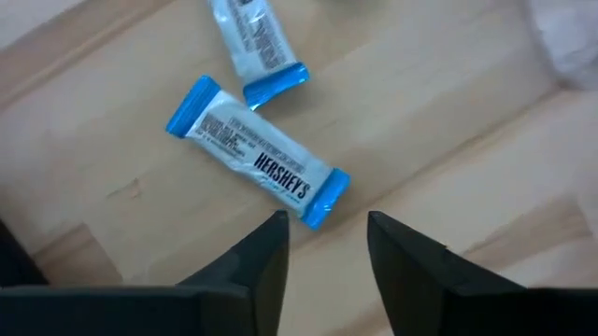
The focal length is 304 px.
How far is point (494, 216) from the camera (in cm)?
17.7
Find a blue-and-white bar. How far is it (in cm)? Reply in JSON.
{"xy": [258, 159], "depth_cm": 15.6}
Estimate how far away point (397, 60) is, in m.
0.162
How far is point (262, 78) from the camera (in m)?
0.152
